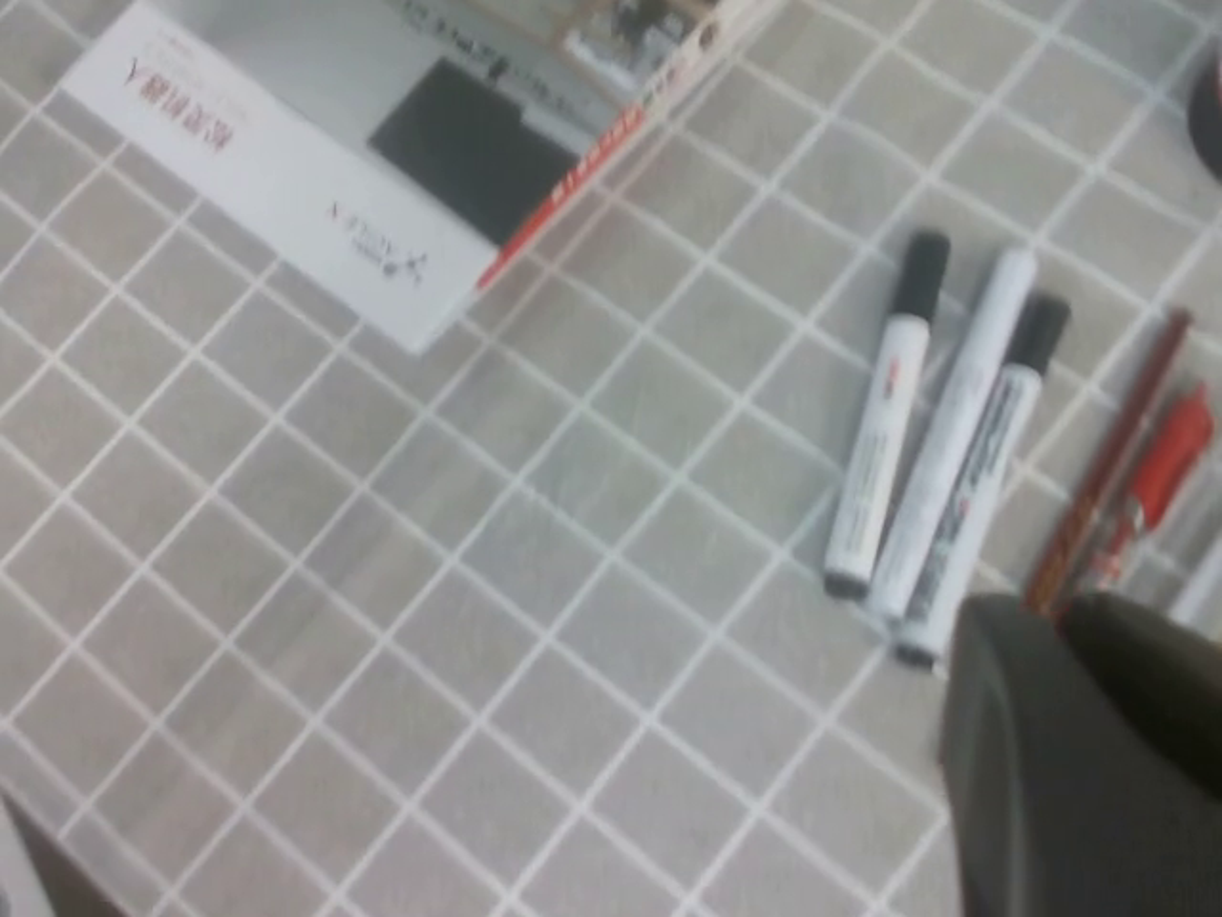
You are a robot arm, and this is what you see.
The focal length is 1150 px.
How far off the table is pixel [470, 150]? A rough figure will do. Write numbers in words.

two centimetres

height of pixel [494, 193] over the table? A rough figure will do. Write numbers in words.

two centimetres

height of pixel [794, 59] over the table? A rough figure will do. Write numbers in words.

zero centimetres

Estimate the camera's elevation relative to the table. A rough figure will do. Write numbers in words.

forty-two centimetres

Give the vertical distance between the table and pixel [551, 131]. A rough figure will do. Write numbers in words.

two centimetres

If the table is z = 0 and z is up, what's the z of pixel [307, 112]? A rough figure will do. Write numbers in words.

two centimetres

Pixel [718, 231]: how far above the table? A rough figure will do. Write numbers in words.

zero centimetres

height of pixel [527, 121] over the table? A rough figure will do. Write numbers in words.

two centimetres

